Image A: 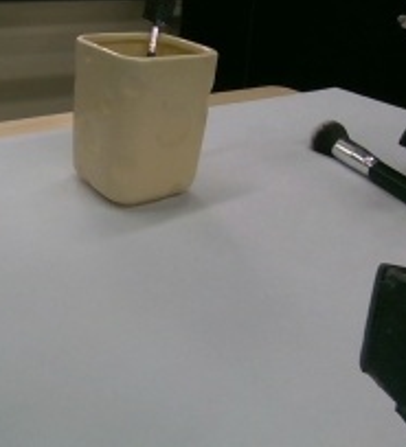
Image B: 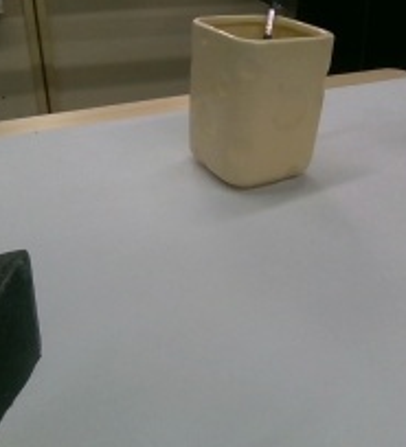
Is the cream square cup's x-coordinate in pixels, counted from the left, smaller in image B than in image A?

no

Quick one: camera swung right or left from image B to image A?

right

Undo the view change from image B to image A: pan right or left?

left

